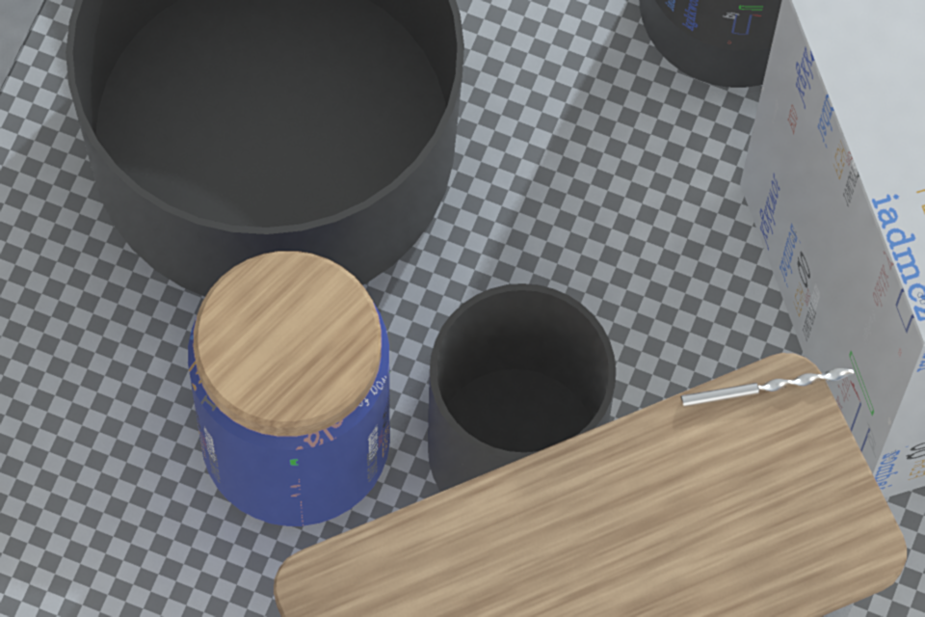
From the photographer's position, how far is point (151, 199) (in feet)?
4.990

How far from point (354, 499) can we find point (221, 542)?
0.201 feet

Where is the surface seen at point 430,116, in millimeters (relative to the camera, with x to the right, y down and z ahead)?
(-15, -87, 1636)

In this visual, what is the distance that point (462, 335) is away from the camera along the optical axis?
1525mm

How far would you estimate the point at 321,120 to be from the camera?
5.360 ft

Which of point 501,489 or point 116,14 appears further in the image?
point 116,14

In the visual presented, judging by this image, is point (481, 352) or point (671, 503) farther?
point (481, 352)

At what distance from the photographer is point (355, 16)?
1.652m

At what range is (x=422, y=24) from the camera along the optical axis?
162.5 cm

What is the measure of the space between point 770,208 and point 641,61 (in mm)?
111

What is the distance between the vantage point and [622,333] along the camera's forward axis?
1605 millimetres

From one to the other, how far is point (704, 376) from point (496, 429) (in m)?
0.096

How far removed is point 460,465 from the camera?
59.60 inches

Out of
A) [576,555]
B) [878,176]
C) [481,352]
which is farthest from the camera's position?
[481,352]

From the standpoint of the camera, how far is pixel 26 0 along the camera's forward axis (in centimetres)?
240.0

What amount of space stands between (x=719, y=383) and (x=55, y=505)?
0.365m

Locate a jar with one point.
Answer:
[291,388]

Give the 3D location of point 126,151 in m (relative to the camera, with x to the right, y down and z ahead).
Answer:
(-0.151, -0.070, 1.627)
